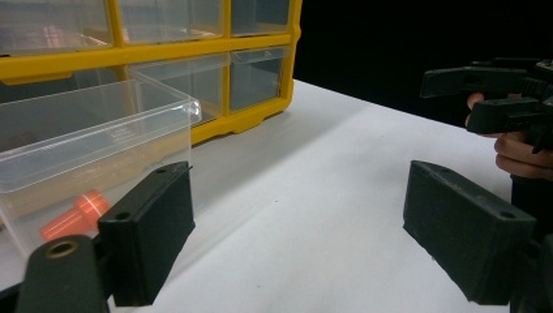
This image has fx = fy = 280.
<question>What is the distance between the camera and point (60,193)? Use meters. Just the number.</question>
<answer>0.148</answer>
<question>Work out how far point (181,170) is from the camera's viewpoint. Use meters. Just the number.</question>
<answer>0.086</answer>
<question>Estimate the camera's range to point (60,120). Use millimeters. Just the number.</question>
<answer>191</answer>
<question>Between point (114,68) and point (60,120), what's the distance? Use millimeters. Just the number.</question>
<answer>63</answer>
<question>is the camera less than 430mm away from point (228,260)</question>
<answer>Yes</answer>
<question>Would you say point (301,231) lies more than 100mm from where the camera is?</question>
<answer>Yes</answer>
